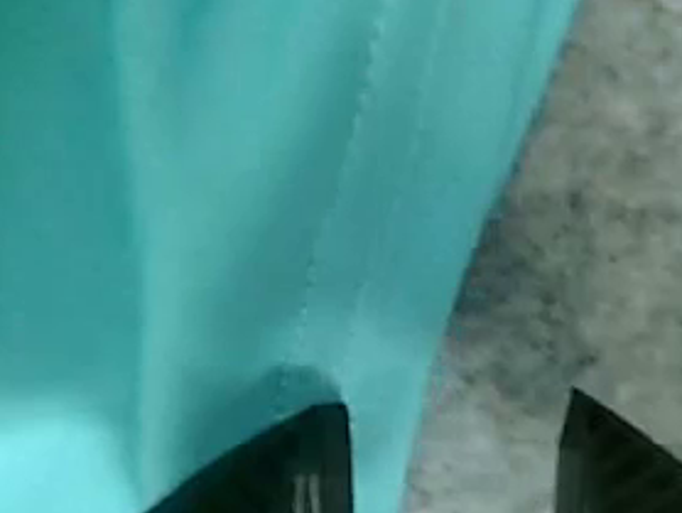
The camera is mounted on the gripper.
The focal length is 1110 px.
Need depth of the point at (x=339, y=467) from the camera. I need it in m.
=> 0.119 m.
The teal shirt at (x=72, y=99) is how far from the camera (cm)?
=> 10.5 cm.
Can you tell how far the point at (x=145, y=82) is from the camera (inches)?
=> 4.1 in.
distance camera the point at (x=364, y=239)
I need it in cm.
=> 11.3 cm.
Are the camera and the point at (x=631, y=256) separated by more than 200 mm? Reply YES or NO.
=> NO.
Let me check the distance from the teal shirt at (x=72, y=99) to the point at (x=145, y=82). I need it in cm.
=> 0.7 cm.
